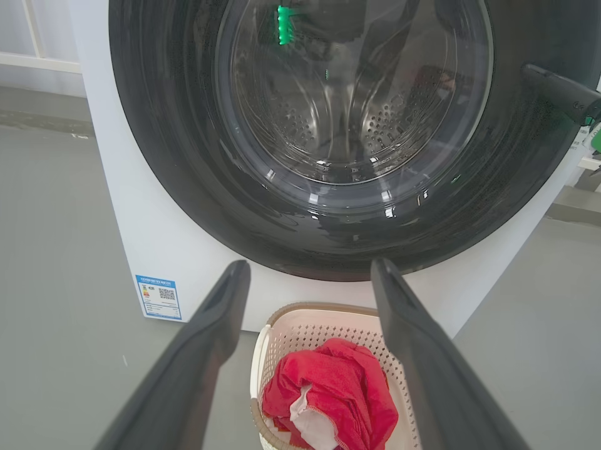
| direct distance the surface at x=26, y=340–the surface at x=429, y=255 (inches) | 29 |
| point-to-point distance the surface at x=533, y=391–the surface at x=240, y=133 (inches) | 30 |
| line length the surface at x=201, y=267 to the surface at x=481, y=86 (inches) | 18 |
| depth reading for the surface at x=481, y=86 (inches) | 13 |
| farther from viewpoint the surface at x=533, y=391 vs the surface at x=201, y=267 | surface at x=533, y=391 |
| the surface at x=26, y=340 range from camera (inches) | 22 |
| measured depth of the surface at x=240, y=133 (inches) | 16 |
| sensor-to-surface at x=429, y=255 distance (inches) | 16 |
